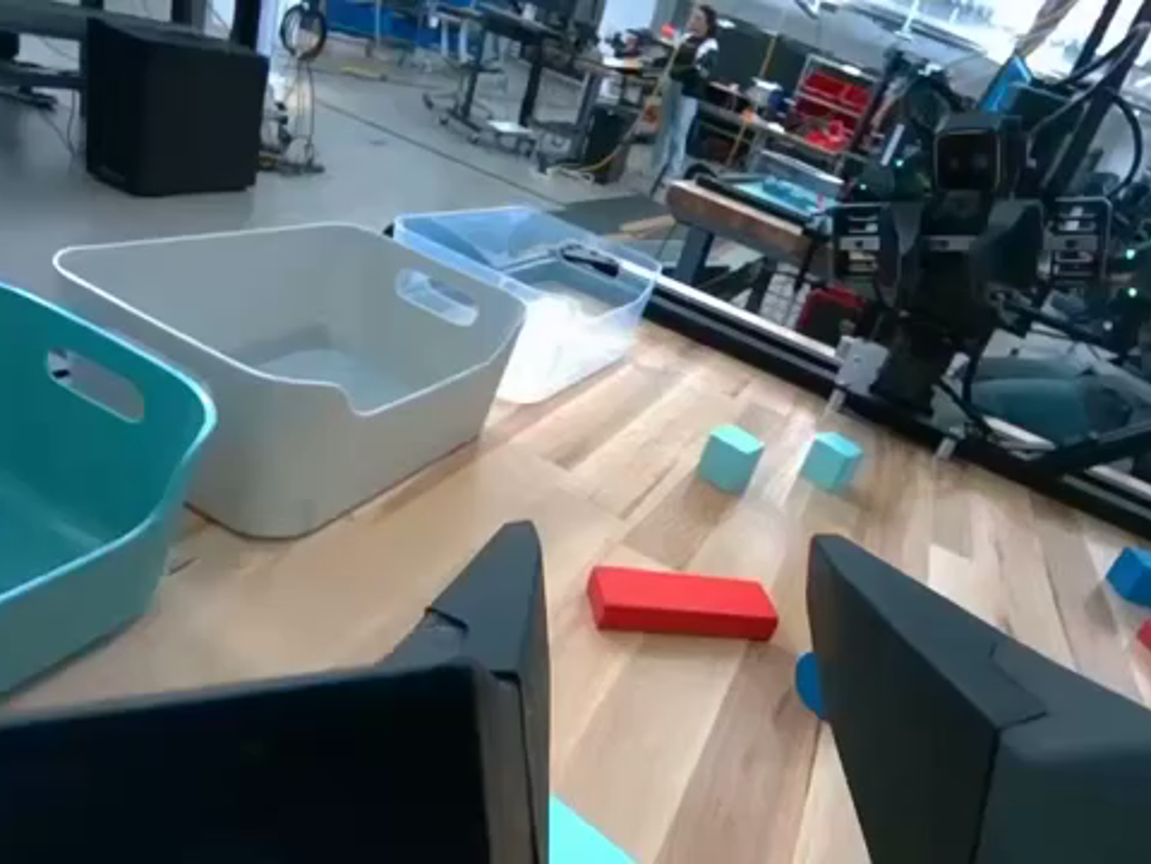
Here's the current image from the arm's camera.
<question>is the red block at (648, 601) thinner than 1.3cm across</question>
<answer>no</answer>
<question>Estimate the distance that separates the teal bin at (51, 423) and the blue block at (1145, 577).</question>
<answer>634mm or so.</answer>
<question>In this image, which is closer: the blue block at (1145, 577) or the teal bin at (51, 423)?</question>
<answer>Going with the teal bin.</answer>
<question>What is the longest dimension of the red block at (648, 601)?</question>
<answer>92mm, roughly.</answer>
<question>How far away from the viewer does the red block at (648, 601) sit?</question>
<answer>It's 351mm away.</answer>
